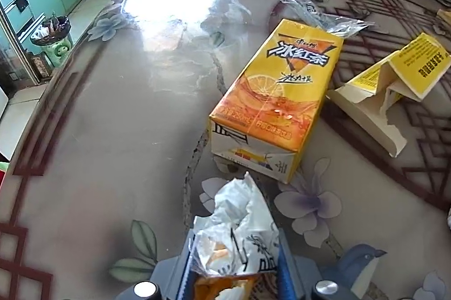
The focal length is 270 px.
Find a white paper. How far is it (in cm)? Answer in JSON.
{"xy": [235, 241], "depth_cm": 10.1}
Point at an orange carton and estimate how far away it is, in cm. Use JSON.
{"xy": [262, 120], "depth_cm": 15.1}
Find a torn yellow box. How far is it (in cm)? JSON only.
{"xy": [411, 70], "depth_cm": 16.9}
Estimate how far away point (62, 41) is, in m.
1.31
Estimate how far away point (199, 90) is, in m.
0.22
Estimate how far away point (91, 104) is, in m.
0.21
